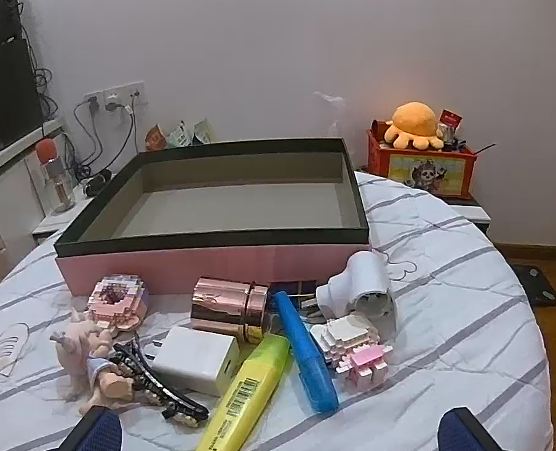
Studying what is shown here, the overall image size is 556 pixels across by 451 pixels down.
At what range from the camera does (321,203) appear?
0.45m

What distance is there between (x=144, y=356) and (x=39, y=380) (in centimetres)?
9.5

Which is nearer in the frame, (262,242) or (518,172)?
(262,242)

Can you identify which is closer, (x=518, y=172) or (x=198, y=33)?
(x=198, y=33)

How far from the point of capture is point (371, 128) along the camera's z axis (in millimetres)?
1259

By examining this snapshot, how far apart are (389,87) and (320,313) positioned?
113.0cm

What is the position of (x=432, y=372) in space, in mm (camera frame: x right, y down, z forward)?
(107, 97, 230)

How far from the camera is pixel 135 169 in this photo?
1.622 feet

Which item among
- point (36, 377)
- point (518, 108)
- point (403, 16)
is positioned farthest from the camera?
point (518, 108)

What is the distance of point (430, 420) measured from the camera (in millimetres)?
197

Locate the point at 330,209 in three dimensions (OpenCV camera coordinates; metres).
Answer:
(0.060, -0.019, 0.436)

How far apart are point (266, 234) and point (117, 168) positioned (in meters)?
1.29

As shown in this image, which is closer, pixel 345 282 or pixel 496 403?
pixel 496 403

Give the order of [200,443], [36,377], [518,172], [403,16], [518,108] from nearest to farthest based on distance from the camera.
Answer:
[200,443], [36,377], [403,16], [518,108], [518,172]

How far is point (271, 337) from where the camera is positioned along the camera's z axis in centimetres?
25.8

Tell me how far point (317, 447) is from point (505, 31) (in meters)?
1.45

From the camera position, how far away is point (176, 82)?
48.95 inches

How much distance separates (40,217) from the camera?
1.16m

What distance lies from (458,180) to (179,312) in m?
1.08

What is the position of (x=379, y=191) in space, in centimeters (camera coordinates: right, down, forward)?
(12.7, -4.6, 47.1)

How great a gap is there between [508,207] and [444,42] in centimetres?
73.8

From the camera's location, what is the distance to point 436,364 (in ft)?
0.78

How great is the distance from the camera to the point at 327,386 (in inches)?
8.32
